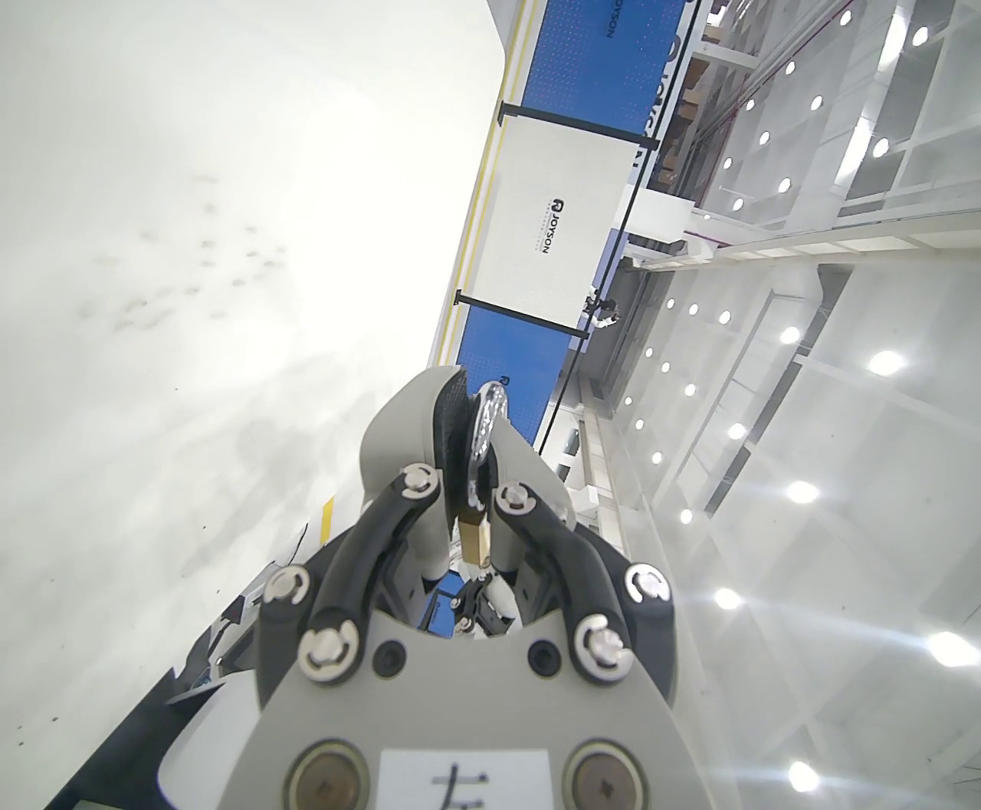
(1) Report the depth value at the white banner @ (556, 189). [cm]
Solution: About 297 cm
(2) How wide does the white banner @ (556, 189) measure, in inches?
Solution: About 40 in
